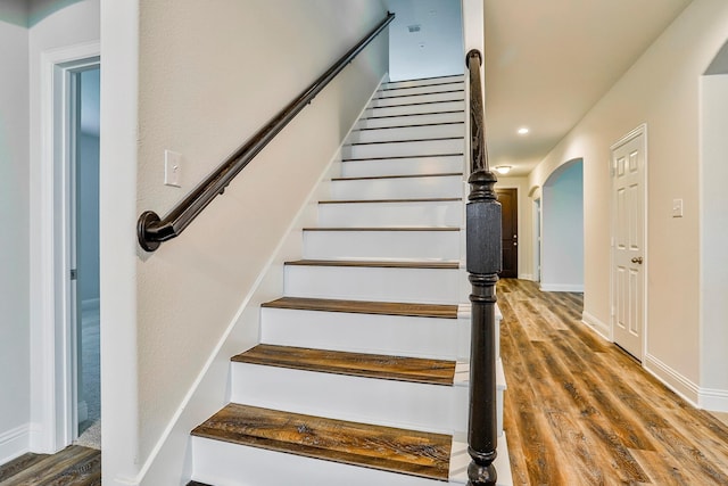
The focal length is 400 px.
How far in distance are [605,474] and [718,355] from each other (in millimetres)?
1318

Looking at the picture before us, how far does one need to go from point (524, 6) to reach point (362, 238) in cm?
198

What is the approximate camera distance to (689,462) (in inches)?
75.0

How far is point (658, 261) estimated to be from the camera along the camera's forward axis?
10.00ft

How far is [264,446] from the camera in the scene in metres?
1.34

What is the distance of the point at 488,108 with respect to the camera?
15.8 ft

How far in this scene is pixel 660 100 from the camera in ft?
9.85

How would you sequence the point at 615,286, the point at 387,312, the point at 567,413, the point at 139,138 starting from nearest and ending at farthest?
the point at 139,138, the point at 387,312, the point at 567,413, the point at 615,286

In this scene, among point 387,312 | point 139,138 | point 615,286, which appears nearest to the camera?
point 139,138

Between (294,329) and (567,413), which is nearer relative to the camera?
(294,329)

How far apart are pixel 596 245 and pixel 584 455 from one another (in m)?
3.34

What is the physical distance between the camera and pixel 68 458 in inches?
72.7

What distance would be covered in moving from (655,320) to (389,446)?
2.80 meters

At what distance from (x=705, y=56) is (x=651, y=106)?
2.44 ft

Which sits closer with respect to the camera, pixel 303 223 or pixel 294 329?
pixel 294 329

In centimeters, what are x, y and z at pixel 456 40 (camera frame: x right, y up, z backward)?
(154, 336, -657)

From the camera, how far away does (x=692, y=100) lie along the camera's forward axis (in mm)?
2572

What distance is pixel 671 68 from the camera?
9.29 ft

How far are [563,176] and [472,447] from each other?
25.0 ft

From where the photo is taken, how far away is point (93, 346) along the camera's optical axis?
363 centimetres

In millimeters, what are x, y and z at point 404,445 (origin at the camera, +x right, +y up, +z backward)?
(137, -688, -1346)

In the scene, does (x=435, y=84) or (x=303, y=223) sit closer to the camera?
(x=303, y=223)

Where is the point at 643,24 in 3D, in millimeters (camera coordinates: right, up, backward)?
(2014, 1575, -2855)
